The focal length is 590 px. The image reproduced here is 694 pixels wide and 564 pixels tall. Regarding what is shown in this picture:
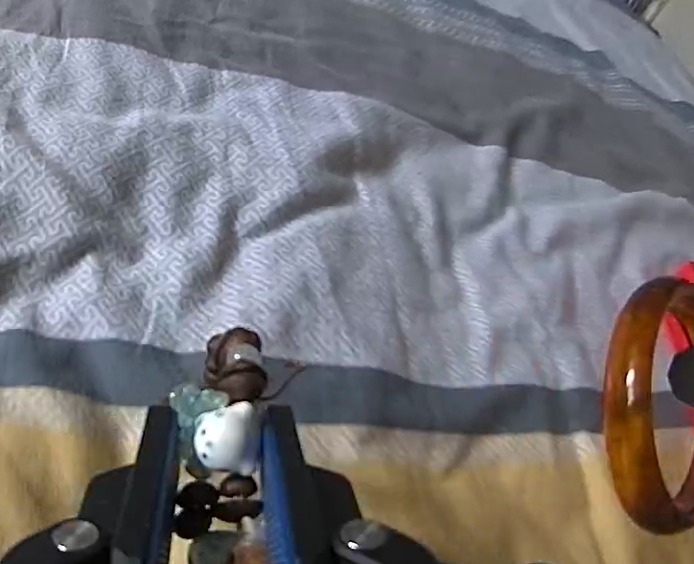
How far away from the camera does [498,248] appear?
12.83 inches

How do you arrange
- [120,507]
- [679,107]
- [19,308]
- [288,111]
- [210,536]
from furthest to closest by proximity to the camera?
1. [679,107]
2. [288,111]
3. [19,308]
4. [210,536]
5. [120,507]

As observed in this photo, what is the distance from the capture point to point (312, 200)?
10.87 inches

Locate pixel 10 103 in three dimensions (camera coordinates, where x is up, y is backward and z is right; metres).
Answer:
(0.083, -0.228, -0.151)

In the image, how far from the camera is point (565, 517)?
0.236 meters

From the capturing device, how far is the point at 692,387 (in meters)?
0.169

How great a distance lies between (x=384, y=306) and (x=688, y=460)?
0.704 ft

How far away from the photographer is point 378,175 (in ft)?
1.031

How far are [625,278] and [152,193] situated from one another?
30.4cm

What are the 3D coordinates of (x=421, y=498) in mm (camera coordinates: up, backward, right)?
(-80, -209, 30)

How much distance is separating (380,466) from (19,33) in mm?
279

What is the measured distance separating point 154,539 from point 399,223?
0.787 feet

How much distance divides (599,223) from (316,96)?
216mm

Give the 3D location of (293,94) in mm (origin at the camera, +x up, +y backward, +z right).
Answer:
(106, -322, -28)

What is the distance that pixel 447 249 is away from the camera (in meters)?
0.304

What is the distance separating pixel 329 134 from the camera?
30.9 cm

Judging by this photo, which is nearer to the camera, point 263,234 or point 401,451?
point 401,451

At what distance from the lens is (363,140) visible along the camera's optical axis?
32.0 cm

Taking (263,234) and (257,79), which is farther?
(257,79)

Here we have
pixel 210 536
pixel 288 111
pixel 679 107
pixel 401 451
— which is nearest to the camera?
pixel 210 536

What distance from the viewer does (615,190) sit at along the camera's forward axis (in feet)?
1.418

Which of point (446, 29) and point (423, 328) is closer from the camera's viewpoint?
point (423, 328)

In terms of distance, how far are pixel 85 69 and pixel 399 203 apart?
0.581ft
